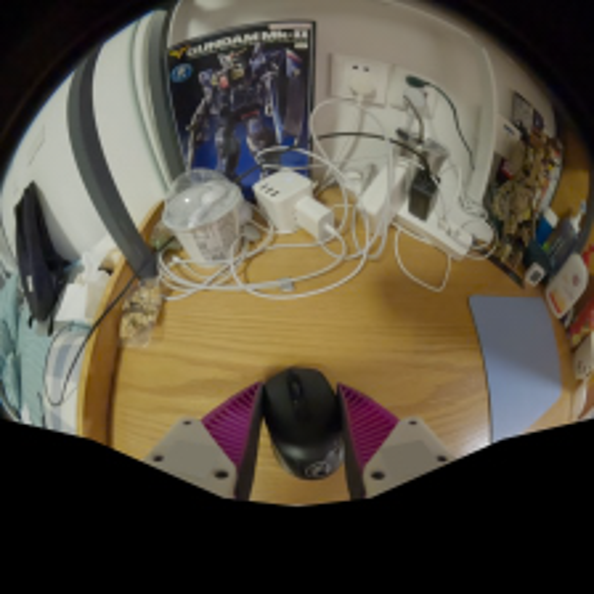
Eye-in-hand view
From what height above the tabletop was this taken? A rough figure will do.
215 millimeters

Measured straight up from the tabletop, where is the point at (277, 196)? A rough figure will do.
57 millimeters

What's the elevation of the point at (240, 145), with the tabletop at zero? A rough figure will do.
107 millimeters

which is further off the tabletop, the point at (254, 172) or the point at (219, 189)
the point at (219, 189)

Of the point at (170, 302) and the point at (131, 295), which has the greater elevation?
the point at (131, 295)

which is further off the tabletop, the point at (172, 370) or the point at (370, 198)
the point at (370, 198)

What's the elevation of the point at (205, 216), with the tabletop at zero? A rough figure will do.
79 millimeters

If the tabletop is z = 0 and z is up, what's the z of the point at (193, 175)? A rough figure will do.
109 millimeters

